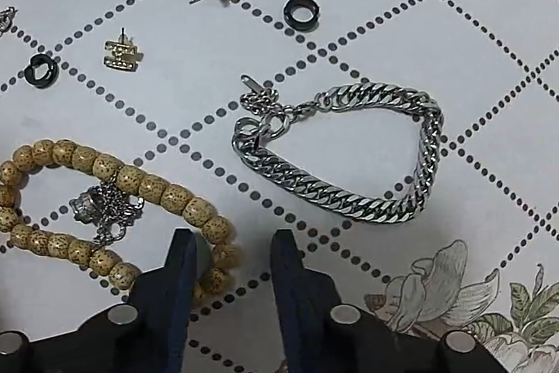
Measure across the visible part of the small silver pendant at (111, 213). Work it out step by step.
Real size: about 2.1 cm
Edge pixels: (91, 187), (126, 232)
Size in pixels = sqrt((126 - 91)^2 + (232 - 187)^2) = 57 px
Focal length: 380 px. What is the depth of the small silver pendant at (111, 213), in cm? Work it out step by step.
Distance = focal length * real size / size in pixels = 380 * 2.1 / 57 = 14.0 cm
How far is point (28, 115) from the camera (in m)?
0.136
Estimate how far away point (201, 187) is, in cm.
13.3
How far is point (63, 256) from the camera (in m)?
0.127
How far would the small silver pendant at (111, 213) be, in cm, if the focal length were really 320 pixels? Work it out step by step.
Distance = focal length * real size / size in pixels = 320 * 2.1 / 57 = 11.8 cm
